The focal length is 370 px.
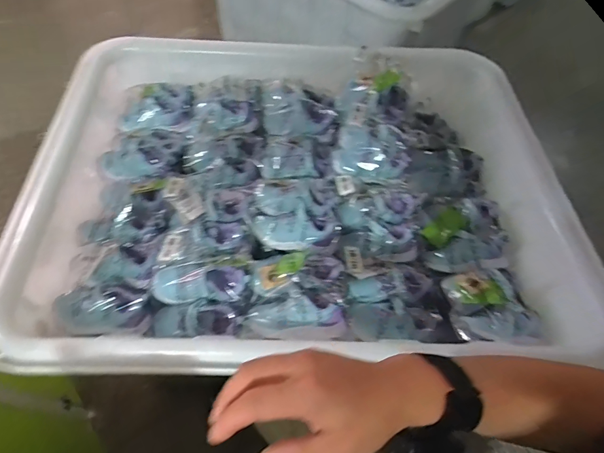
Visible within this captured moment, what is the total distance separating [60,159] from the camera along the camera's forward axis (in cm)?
65.5

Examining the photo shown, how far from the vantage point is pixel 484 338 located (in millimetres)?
643

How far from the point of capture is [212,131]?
80.5 centimetres

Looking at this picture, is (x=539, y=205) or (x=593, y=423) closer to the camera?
(x=593, y=423)

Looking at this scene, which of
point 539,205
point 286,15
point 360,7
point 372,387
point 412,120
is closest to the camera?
point 372,387

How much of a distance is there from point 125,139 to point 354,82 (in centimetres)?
53.6

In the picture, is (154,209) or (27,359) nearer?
(27,359)

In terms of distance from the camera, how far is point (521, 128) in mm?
803

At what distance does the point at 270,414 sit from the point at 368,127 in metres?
0.67

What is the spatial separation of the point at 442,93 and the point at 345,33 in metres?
0.36

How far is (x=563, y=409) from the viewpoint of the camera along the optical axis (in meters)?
0.33

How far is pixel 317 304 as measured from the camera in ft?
2.01

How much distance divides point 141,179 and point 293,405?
0.64 meters

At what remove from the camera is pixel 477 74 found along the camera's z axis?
902 mm

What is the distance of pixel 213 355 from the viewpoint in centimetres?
50.5

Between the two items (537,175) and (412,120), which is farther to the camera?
(412,120)

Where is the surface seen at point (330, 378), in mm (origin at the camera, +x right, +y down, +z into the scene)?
(21, 118, 288)

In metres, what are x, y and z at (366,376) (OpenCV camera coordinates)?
(0.052, 0.123, 0.308)

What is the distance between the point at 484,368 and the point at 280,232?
1.341 ft

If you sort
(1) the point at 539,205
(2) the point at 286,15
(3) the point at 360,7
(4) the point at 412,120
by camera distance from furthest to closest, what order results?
(2) the point at 286,15 → (3) the point at 360,7 → (4) the point at 412,120 → (1) the point at 539,205

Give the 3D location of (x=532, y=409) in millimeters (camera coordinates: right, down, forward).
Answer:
(192, 154, 327)

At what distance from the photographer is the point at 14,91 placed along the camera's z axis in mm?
2022

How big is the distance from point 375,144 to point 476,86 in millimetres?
342
